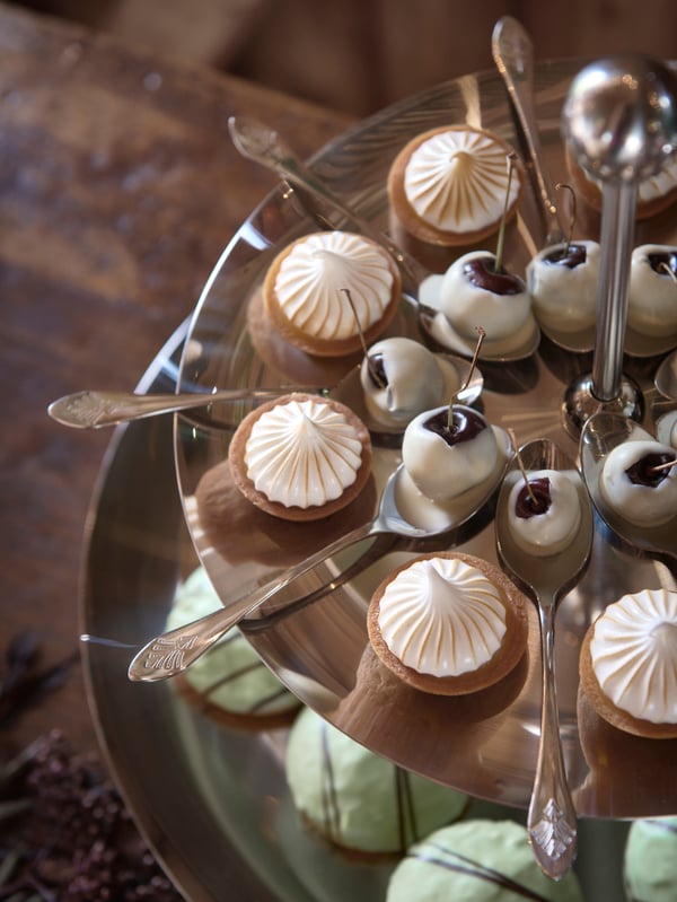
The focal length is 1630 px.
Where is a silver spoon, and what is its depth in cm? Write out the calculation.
Pixel: (546, 598)
Edge pixels: (539, 439), (553, 876)
Size in pixels = √((553 - 539)² + (876 - 439)²) = 437 px
Physical size ≈ 12.2 cm
Depth = focal length · physical size / size in pixels = 1630 · 12.2 / 437 = 45.5 cm
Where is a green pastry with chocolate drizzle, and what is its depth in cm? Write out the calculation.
Pixel: (361, 791)
Edge pixels: (287, 753), (433, 828)
Size in pixels = √((433 - 287)² + (828 - 753)²) = 164 px
Physical size ≈ 5.8 cm
Depth = focal length · physical size / size in pixels = 1630 · 5.8 / 164 = 57.6 cm
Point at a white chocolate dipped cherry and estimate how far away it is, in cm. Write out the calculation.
Pixel: (404, 379)
Edge pixels: (361, 384), (458, 375)
Size in pixels = √((458 - 361)² + (384 - 375)²) = 97 px
Physical size ≈ 2.9 cm
Depth = focal length · physical size / size in pixels = 1630 · 2.9 / 97 = 48.7 cm
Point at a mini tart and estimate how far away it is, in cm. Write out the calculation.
Pixel: (442, 627)
Edge pixels: (367, 618), (527, 628)
Size in pixels = √((527 - 367)² + (628 - 618)²) = 160 px
Physical size ≈ 4.5 cm
Depth = focal length · physical size / size in pixels = 1630 · 4.5 / 160 = 45.8 cm
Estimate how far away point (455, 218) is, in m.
0.527
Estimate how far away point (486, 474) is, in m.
0.472
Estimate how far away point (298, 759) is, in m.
0.586
